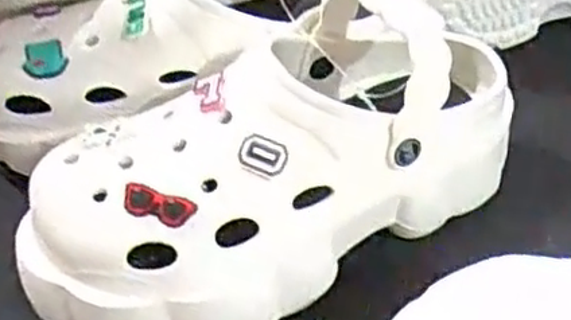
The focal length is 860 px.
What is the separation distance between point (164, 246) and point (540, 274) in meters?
0.17

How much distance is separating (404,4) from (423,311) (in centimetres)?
15.3

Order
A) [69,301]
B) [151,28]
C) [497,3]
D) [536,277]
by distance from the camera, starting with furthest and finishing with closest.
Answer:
[497,3] > [151,28] > [69,301] > [536,277]

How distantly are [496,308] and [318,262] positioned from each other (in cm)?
11.2

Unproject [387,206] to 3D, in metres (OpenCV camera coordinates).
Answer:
(0.052, 0.024, 0.436)

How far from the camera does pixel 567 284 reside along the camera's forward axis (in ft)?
1.15

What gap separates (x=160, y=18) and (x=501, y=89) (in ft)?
0.62

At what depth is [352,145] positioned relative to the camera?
41.4 cm

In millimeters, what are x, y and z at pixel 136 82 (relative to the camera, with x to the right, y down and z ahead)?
(-82, -43, 476)

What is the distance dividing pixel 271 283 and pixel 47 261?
0.10 m

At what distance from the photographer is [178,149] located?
41.0cm

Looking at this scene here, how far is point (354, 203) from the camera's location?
0.42m

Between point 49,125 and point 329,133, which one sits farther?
point 49,125

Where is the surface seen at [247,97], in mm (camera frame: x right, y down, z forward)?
(-18, -30, 415)

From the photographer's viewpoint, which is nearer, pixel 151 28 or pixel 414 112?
pixel 414 112

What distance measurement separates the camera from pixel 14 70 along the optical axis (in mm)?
465

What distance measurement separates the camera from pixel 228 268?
40.5 centimetres

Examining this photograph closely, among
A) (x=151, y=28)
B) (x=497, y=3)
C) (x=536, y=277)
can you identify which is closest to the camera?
(x=536, y=277)

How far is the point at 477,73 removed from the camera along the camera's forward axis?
19.14 inches

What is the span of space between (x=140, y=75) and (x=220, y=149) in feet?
0.30

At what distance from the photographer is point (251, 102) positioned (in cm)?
41.3

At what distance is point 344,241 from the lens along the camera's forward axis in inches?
16.96
